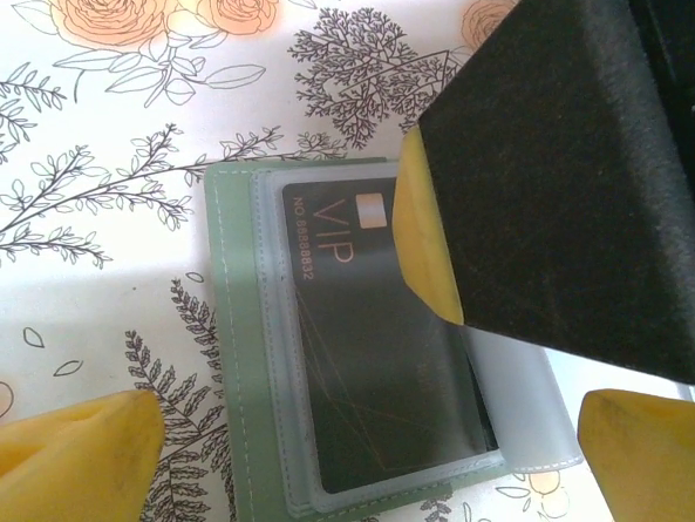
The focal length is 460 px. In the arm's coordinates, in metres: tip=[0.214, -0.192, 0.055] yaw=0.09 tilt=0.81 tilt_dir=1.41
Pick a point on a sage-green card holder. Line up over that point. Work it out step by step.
Sage-green card holder: at (363, 413)
Where the gripper would land: (356, 406)
Offset right in the picture: about 0.003 m
Offset up in the picture: about -0.002 m
Picture right, in the arm's axes = (cos(yaw), sin(yaw)) = (cos(0.09), sin(0.09)) = (0.996, 0.090)
Picture up, in the arm's axes = (-sin(yaw), cos(yaw)) = (-0.090, 0.996)
Move = offset right * picture right + offset up * picture up = 0.003 * (0.996, 0.090) + (-0.002) * (-0.090, 0.996) = (0.003, -0.002) m
Target = tip + move = (0.214, -0.192) + (0.003, -0.002) = (0.217, -0.194) m
Length of the move = sqrt(0.003^2 + (-0.002)^2) = 0.004 m
Lined up before moving (within 0.02 m)? 0.004 < 0.02, so yes
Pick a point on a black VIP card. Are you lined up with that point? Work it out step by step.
Black VIP card: at (396, 407)
Where the gripper would land: (356, 406)
Offset right in the picture: about 0.012 m
Offset up in the picture: about -0.001 m
Picture right, in the arm's axes = (cos(yaw), sin(yaw)) = (cos(0.09), sin(0.09)) = (0.996, 0.090)
Picture up, in the arm's axes = (-sin(yaw), cos(yaw)) = (-0.090, 0.996)
Move = offset right * picture right + offset up * picture up = 0.012 * (0.996, 0.090) + (-0.001) * (-0.090, 0.996) = (0.012, 0.000) m
Target = tip + move = (0.214, -0.192) + (0.012, 0.000) = (0.226, -0.192) m
Length of the move = sqrt(0.012^2 + 0.000^2) = 0.012 m
Lined up (within 0.02 m)? 0.012 < 0.02, so yes
